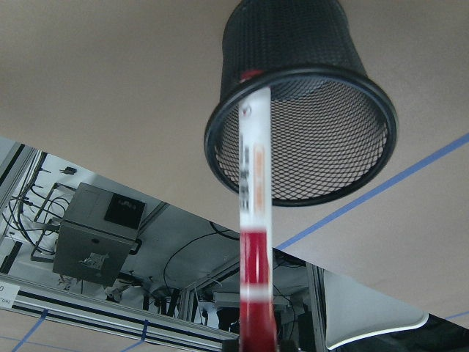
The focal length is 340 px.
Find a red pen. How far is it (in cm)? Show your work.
Pixel: (253, 220)
Endpoints: (240, 219), (271, 219)
Size in pixels = 271 - 240 = 31 px
Actual size ~ 1.2 cm
Depth = focal length * actual size / size in pixels = 340 * 1.2 / 31 = 13.2 cm
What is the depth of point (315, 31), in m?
0.169
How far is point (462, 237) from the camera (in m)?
0.413
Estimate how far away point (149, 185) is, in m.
0.356
